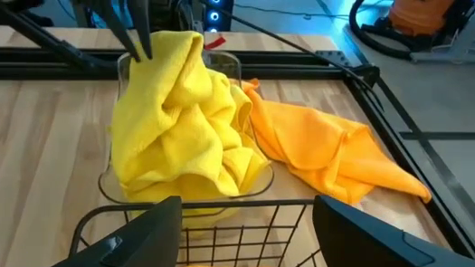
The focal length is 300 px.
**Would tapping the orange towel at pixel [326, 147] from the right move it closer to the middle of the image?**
Yes

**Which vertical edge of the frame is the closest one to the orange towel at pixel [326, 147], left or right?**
Right

